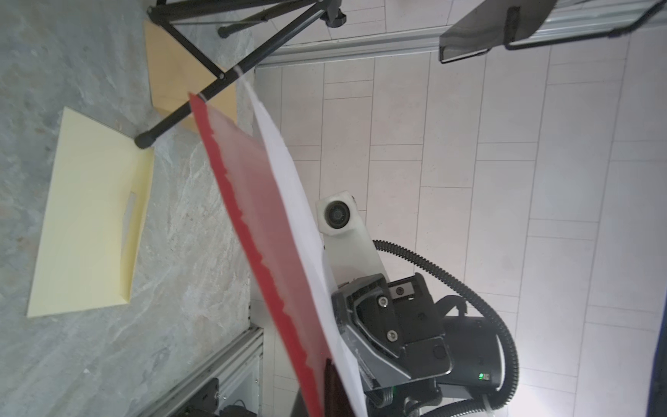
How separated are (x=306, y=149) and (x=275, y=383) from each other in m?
0.649

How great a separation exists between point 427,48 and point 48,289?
762 millimetres

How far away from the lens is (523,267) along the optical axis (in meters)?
0.592

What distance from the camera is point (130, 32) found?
35.8cm

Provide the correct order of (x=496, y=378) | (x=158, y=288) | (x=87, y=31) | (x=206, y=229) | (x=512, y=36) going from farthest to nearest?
(x=206, y=229)
(x=158, y=288)
(x=87, y=31)
(x=496, y=378)
(x=512, y=36)

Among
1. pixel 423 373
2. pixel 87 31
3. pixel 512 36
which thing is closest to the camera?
pixel 423 373

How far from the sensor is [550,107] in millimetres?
578

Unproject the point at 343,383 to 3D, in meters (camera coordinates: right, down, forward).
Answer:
(0.003, 0.051, 0.076)

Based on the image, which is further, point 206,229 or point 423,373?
point 206,229

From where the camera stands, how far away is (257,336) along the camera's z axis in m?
0.697

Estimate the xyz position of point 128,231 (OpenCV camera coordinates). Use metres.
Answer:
(-0.293, 0.031, 0.354)

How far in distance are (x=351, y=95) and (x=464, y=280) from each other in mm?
515

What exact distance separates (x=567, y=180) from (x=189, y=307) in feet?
2.683

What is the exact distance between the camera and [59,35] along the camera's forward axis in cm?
28.2

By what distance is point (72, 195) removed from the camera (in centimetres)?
29.1

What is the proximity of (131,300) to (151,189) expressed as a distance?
157mm

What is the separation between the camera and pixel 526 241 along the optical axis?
1.936 ft

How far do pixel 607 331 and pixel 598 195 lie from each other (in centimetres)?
27.7

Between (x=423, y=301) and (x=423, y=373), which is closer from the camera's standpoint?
(x=423, y=373)

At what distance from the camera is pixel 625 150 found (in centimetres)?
55.0

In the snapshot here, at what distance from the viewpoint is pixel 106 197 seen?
327 millimetres

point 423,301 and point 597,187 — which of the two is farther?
point 597,187

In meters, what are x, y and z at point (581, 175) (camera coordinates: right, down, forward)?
(0.525, -0.063, 0.566)
